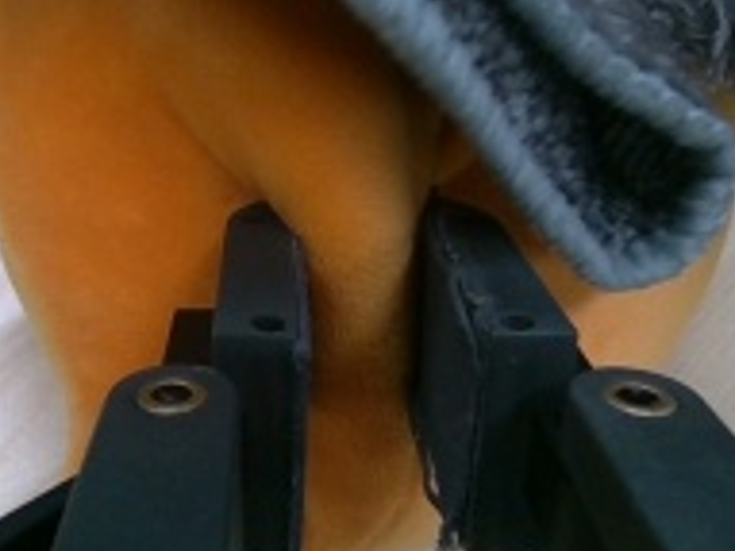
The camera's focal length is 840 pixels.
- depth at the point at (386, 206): 0.09 m.
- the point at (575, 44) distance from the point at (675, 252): 0.03 m.
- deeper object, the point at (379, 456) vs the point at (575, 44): The point at (379, 456).
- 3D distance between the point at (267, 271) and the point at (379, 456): 0.03 m.
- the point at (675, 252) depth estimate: 0.10 m.
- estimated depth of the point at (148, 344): 0.11 m.
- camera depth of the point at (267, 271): 0.09 m.
